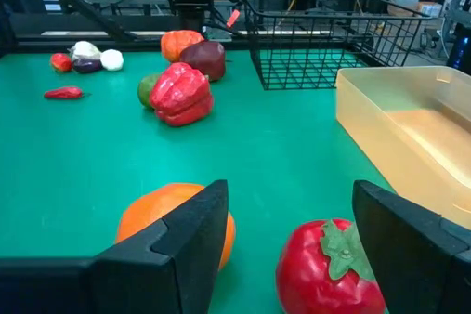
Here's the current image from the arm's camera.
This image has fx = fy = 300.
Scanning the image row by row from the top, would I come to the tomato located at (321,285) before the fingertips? No
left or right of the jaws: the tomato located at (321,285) Right
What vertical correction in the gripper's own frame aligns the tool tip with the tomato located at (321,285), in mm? 66 mm down
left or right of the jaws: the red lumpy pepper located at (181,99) Left
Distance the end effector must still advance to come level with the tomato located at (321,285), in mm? Approx. 23 mm
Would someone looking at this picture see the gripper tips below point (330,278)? No
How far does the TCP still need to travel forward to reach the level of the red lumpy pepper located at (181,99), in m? Approx. 0.267 m
